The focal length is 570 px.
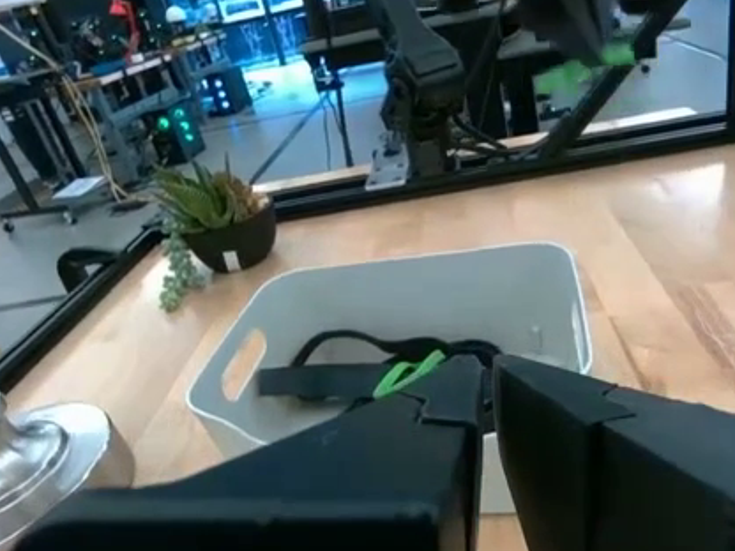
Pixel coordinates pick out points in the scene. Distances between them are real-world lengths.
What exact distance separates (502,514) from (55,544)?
0.27 metres

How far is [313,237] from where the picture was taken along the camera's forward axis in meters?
0.65

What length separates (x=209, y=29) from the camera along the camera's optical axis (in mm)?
4305

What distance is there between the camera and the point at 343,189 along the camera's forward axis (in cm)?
74.1

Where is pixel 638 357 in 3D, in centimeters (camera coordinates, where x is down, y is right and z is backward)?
(5.2, 17.1, -34.5)

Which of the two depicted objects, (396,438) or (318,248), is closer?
(396,438)

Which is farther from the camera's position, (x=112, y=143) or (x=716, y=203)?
(x=112, y=143)

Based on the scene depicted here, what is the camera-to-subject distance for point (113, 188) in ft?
12.24

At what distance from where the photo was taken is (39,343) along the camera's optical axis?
0.56 m

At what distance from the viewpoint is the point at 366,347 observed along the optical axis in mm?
387

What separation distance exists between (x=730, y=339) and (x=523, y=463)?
323mm

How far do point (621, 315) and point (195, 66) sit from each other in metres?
4.58

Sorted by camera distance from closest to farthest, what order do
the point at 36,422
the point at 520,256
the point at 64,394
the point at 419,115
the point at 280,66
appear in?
the point at 520,256 < the point at 36,422 < the point at 64,394 < the point at 419,115 < the point at 280,66

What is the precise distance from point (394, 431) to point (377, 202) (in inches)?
24.94

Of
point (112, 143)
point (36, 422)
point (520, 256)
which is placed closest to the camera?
point (520, 256)

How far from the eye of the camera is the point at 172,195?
1.854 feet

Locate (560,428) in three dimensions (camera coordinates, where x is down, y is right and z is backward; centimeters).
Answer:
(2.0, 2.5, -7.2)

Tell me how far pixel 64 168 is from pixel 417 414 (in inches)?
176.29

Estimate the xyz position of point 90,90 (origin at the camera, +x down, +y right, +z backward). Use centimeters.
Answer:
(-118.5, -175.9, -385.3)

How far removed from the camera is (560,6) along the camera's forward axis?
36.0 cm

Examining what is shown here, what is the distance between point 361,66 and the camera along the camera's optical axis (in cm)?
122.3

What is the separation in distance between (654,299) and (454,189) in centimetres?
31.7
